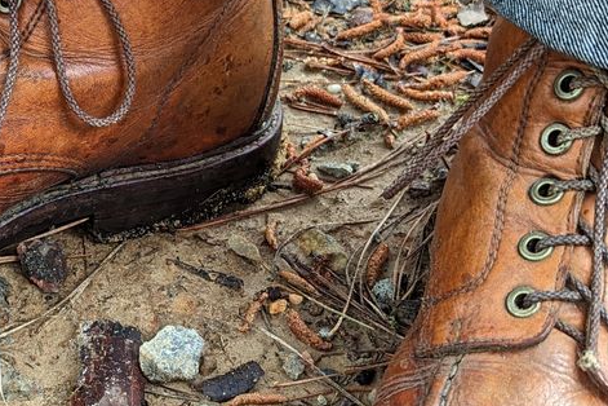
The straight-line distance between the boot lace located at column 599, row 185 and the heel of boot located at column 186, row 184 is 17.9 centimetres.
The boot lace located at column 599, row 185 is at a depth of 50.6 centimetres.
